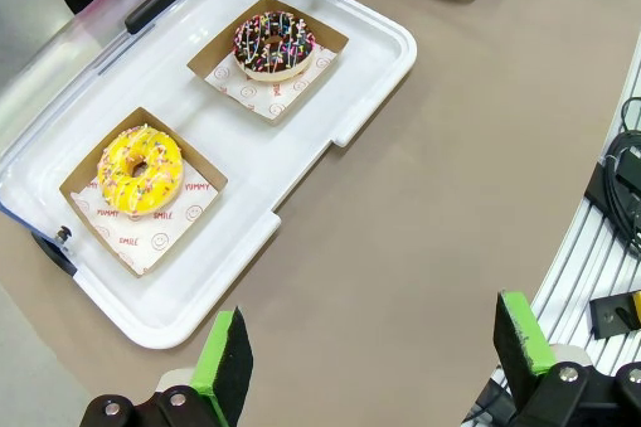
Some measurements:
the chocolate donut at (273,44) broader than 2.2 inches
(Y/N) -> Y
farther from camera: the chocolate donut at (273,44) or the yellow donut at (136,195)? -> chocolate donut
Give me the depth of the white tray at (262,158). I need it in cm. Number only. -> 47.0
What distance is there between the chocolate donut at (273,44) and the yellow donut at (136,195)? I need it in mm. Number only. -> 222
